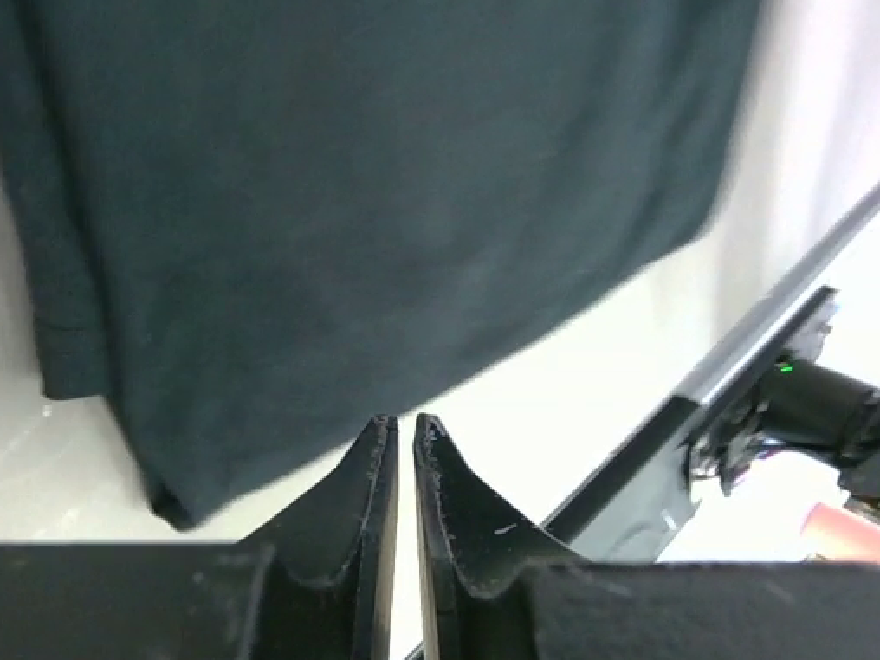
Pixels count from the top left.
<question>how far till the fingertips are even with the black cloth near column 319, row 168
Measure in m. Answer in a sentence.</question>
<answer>Depth-wise, along the approach, the black cloth lies in front of the fingers by 0.047 m.</answer>
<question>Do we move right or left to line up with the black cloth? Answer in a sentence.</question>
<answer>For alignment with the black cloth, the direction of travel is left.</answer>
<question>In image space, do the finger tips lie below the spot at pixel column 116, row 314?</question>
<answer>Yes.</answer>
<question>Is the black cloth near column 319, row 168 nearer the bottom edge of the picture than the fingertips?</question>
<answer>No.</answer>
